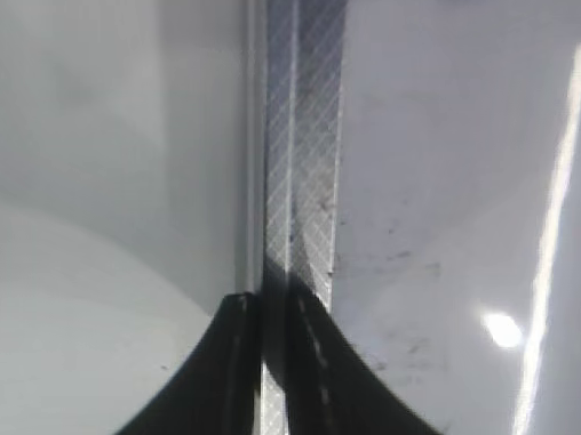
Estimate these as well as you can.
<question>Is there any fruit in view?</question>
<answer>No, there is no fruit in view.</answer>
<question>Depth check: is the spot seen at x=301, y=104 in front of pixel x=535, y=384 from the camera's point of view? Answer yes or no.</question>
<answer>yes</answer>
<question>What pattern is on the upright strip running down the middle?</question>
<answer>It has a fine crosshatched pattern of thin, light diagonal lines.</answer>
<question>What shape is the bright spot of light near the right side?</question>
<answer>A small rounded blob.</answer>
